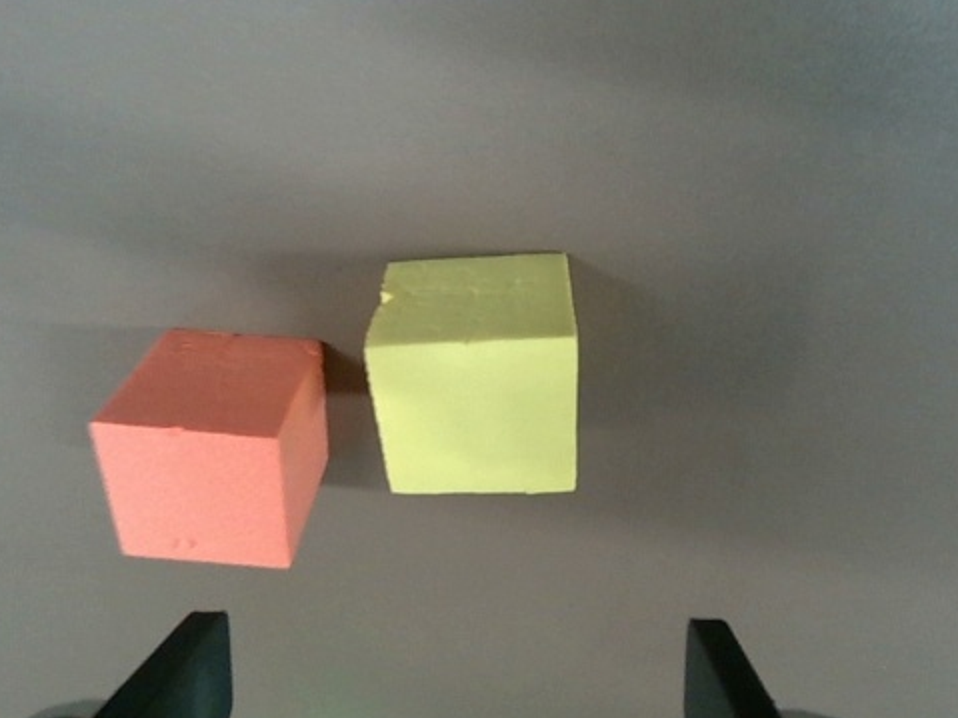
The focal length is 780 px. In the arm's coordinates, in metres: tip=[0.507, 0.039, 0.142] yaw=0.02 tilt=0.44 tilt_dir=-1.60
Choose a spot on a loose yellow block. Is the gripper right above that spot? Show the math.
Loose yellow block: pixel (473, 375)
Going straight down, the gripper lands at: (479, 421)
Error right in the picture: about -0.002 m
Error up in the picture: about 0.017 m
Picture right, in the arm's axes = (cos(yaw), sin(yaw)) = (cos(0.02), sin(0.02)) = (1.000, 0.020)
Picture up, in the arm's axes = (-sin(yaw), cos(yaw)) = (-0.020, 1.000)
Move = error right * picture right + error up * picture up = -0.002 * (1.000, 0.020) + 0.017 * (-0.020, 1.000) = (-0.002, 0.017) m
Goal = tip + move = (0.507, 0.039) + (-0.002, 0.017) = (0.505, 0.056) m
Distance to move = sqrt((-0.002)^2 + 0.017^2) = 0.017 m
Lined up (within 0.02 m)? 0.017 < 0.02, so yes
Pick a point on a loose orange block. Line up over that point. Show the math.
Loose orange block: pixel (213, 447)
Going straight down, the gripper lands at: (479, 421)
Error right in the picture: about -0.085 m
Error up in the picture: about -0.008 m
Picture right, in the arm's axes = (cos(yaw), sin(yaw)) = (cos(0.02), sin(0.02)) = (1.000, 0.020)
Picture up, in the arm's axes = (-sin(yaw), cos(yaw)) = (-0.020, 1.000)
Move = error right * picture right + error up * picture up = -0.085 * (1.000, 0.020) + (-0.008) * (-0.020, 1.000) = (-0.085, -0.010) m
Goal = tip + move = (0.507, 0.039) + (-0.085, -0.010) = (0.422, 0.029) m
Distance to move = sqrt((-0.085)^2 + (-0.010)^2) = 0.086 m
Lined up before the move (within 0.02 m)? 0.086 >= 0.02, so no
